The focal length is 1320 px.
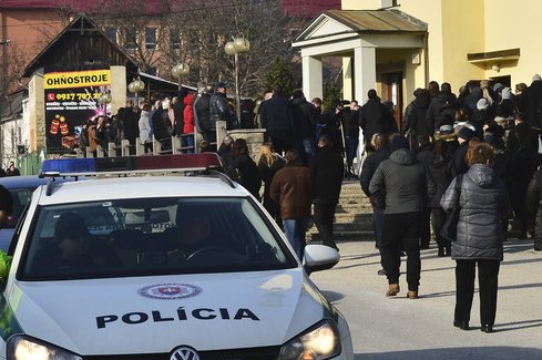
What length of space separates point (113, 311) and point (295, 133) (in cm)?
1821

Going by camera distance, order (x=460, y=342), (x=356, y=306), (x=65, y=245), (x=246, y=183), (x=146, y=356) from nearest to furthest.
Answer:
1. (x=146, y=356)
2. (x=65, y=245)
3. (x=460, y=342)
4. (x=356, y=306)
5. (x=246, y=183)

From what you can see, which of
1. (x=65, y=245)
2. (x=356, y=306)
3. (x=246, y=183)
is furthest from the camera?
(x=246, y=183)

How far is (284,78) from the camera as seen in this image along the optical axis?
5586cm

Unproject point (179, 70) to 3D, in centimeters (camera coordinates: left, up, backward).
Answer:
(289, 344, -4121)

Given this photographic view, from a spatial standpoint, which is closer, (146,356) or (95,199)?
(146,356)

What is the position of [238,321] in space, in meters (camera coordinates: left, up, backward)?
(0.16, -0.71, -6.64)

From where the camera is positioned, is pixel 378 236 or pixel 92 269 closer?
pixel 92 269

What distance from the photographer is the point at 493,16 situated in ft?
125

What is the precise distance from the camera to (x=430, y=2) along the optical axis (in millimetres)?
38804

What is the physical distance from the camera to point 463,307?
501 inches

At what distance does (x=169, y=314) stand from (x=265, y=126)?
18.2m

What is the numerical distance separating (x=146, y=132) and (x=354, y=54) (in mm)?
7450

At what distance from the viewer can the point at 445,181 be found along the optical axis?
19.5m

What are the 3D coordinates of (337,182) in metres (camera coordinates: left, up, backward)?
(-0.99, -0.03, -19.53)

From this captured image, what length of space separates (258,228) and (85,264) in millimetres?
1107

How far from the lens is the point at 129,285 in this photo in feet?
23.5

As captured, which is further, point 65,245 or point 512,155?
point 512,155

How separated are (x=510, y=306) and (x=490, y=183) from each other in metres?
2.71

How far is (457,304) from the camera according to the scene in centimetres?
1279

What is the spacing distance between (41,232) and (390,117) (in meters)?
18.1

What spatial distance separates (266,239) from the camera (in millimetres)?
7902

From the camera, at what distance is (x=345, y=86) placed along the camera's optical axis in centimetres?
4106
